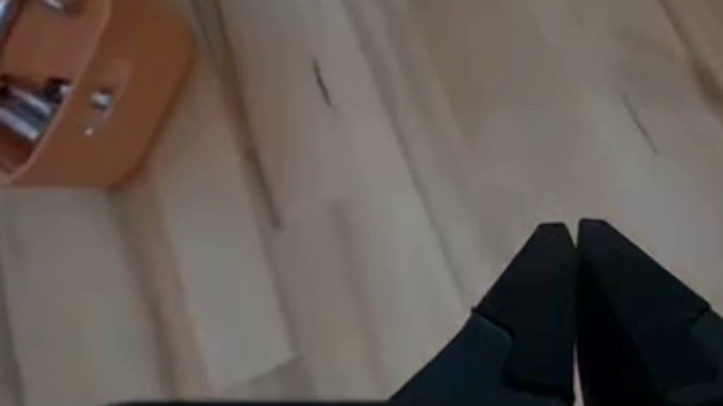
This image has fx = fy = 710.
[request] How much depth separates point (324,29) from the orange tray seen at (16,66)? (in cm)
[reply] 7.6 cm
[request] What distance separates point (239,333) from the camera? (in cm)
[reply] 30.6 cm
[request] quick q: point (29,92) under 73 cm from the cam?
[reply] yes
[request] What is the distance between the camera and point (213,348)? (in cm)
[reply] 31.1 cm
